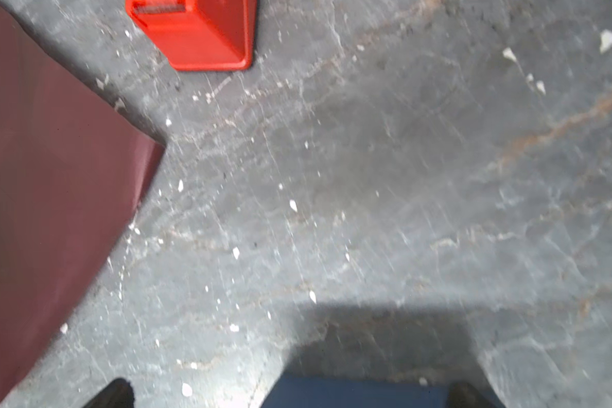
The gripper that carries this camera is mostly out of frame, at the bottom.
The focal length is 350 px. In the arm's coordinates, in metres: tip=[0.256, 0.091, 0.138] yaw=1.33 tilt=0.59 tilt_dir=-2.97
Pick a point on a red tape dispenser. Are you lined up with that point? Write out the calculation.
Red tape dispenser: at (191, 10)
Where the gripper would land: (343, 297)
Gap right in the image ≈ -0.067 m
Gap up in the image ≈ 0.147 m
Image right, in the arm's axes = (cos(yaw), sin(yaw)) = (cos(1.33), sin(1.33)) = (0.238, 0.971)
Image up, in the arm's axes = (-sin(yaw), cos(yaw)) = (-0.971, 0.238)
Move = gap right * image right + gap up * image up = -0.067 * (0.238, 0.971) + 0.147 * (-0.971, 0.238) = (-0.159, -0.030) m
Target = tip + move = (0.256, 0.091) + (-0.159, -0.030) = (0.097, 0.061) m
Distance to move = sqrt((-0.159)^2 + (-0.030)^2) = 0.162 m
Lined up (within 0.02 m)? 0.162 >= 0.02, so no
